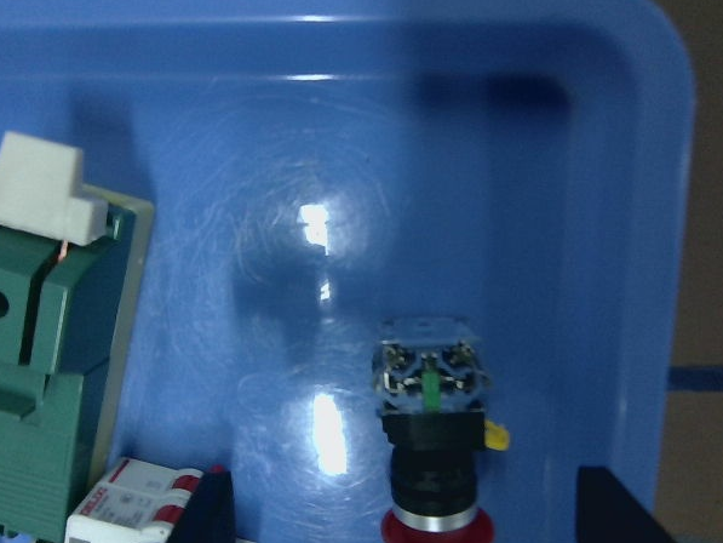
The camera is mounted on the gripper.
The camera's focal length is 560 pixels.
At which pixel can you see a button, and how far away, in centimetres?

(408, 532), 16.3 cm

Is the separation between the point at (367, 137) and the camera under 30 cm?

yes

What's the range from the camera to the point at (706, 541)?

That's 19.4 cm.

